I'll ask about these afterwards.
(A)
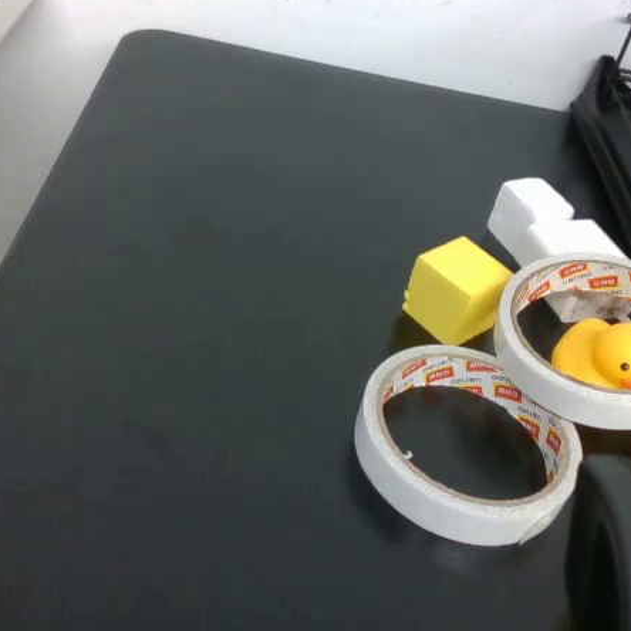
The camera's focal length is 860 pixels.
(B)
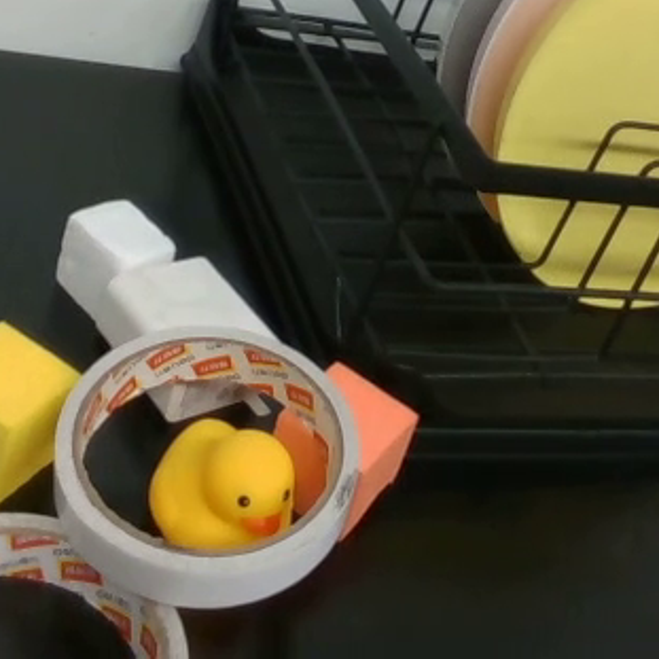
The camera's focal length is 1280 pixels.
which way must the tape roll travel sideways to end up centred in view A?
left
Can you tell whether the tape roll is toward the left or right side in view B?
left
